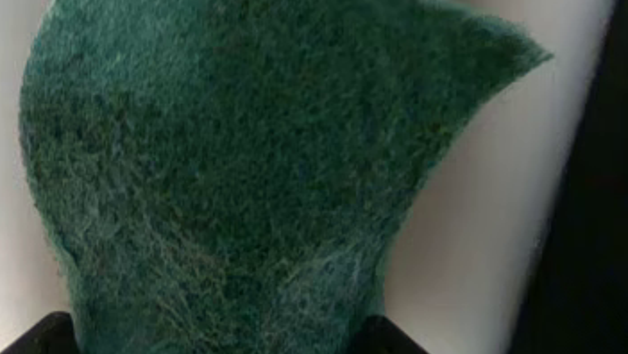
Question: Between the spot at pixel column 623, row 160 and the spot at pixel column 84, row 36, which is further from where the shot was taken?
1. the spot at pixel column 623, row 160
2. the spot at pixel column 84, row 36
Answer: 1. the spot at pixel column 623, row 160

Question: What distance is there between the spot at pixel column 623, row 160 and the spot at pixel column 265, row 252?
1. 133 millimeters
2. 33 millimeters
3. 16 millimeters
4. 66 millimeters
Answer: 4. 66 millimeters

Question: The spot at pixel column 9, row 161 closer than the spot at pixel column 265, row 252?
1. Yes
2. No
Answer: 2. No

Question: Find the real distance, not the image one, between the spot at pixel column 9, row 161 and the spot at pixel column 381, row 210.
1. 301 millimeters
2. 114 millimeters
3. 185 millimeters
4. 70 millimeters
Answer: 4. 70 millimeters

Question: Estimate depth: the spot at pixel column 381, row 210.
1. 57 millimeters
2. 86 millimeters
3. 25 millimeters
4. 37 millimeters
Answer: 2. 86 millimeters

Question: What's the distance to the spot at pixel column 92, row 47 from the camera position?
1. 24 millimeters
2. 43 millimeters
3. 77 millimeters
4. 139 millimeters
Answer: 3. 77 millimeters

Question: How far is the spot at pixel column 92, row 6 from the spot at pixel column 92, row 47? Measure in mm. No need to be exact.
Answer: 6 millimeters.

